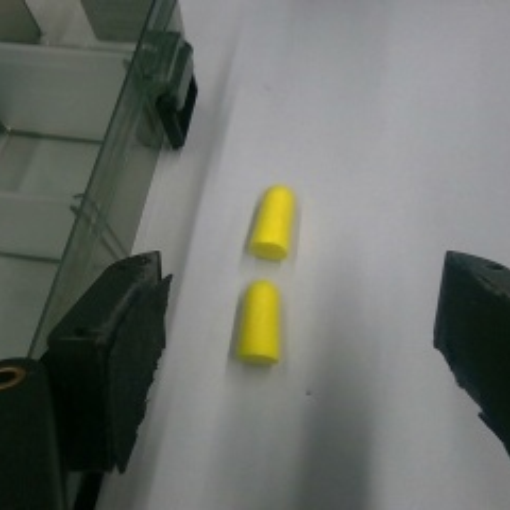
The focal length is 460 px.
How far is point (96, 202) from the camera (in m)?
0.120
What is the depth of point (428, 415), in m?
0.133
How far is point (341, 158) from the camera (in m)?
0.168
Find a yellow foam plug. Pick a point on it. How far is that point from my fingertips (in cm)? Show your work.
Where the fingertips would meet: at (300, 285), depth ≈ 11.4 cm
Yellow foam plug: at (273, 232), depth ≈ 14.3 cm
Forward = object depth − fingertip depth = 14.3 − 11.4 = 2.9 cm
Right of the fingertips ≈ -0.6 cm
Down from the fingertips ≈ -1.4 cm
Total distance = √(forward² + right² + down²) = √(2.9² + (-0.6)² + (-1.4)²) = 3.3 cm
